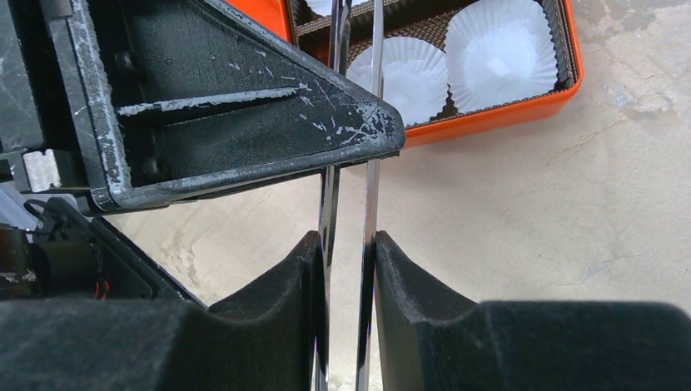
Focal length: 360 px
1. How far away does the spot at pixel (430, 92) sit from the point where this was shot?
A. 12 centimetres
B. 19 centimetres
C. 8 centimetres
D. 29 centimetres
D
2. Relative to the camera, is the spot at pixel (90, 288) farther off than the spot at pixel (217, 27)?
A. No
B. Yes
B
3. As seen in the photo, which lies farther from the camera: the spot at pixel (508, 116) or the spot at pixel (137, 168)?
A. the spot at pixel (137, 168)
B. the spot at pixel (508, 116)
B
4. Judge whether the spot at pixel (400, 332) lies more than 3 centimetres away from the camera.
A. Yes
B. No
A
